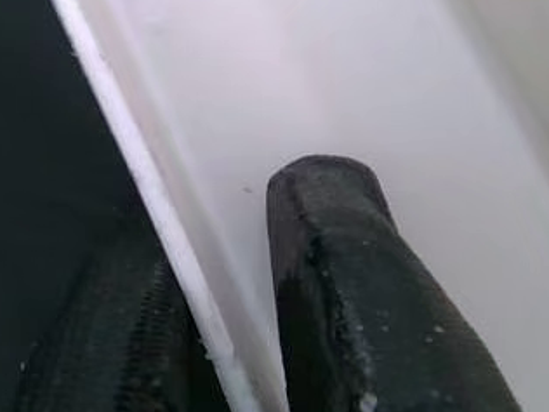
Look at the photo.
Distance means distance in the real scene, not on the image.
Straight-line distance, the spot at pixel [87, 365] to the spot at pixel [475, 171]: 9.0 centimetres.
Looking through the camera, the spot at pixel [277, 18] is about 13.1 centimetres away.
Between the spot at pixel [216, 21] and the spot at pixel [270, 228], the one more in the foreground is the spot at pixel [270, 228].
From the viewpoint, the spot at pixel [492, 193] is farther than the spot at pixel [282, 324] by approximately 5.5 centimetres.
In the depth comparison of the spot at pixel [87, 365] and the spot at pixel [475, 171], the closer one is the spot at pixel [87, 365].
In the real scene, the spot at pixel [282, 324] and the spot at pixel [216, 21] are separated by 6.9 centimetres, point to point.
